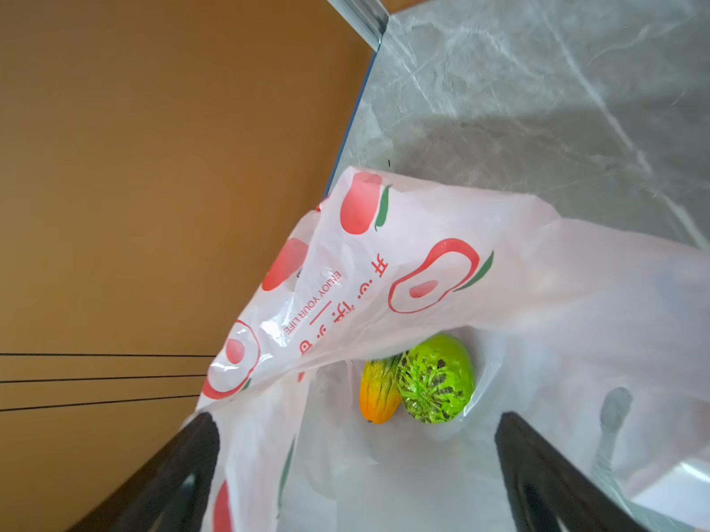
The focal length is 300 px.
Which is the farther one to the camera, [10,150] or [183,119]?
[183,119]

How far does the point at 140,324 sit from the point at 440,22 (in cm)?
59.5

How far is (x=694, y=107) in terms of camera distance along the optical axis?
21.0 centimetres

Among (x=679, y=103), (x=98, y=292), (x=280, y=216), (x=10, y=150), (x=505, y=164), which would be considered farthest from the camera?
(x=280, y=216)

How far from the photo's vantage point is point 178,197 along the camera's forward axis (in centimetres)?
43.7

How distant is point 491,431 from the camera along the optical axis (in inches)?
10.21

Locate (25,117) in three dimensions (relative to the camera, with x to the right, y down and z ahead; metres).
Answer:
(-0.357, -0.150, 0.328)

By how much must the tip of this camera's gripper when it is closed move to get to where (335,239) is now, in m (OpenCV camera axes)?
(-0.019, -0.070, 0.152)

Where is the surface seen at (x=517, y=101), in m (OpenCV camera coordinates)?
(0.170, -0.161, 0.305)

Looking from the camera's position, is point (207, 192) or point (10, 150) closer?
point (10, 150)

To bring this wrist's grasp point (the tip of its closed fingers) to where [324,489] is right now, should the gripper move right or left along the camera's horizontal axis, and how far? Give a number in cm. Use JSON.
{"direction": "left", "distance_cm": 4.1}

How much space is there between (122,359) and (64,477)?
0.184m

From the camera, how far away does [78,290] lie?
401mm

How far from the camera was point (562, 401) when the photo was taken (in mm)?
230

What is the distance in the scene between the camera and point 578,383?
0.226 meters

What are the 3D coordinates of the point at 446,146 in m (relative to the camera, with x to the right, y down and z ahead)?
(0.111, -0.136, 0.357)

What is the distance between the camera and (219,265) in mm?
503

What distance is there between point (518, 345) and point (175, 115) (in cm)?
48.6

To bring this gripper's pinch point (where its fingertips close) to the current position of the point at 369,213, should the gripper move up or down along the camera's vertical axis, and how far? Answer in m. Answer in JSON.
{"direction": "up", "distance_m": 0.087}

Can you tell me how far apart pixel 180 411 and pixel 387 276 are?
511 mm

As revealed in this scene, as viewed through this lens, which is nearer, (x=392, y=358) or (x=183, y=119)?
(x=392, y=358)

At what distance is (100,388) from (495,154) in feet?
1.996

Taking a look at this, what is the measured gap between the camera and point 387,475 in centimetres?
32.1

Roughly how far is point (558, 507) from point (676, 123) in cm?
28.6

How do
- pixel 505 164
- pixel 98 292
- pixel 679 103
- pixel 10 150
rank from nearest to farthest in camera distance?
pixel 679 103
pixel 505 164
pixel 10 150
pixel 98 292

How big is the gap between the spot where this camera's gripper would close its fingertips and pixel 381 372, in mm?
213

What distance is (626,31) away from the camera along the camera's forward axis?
9.76 inches
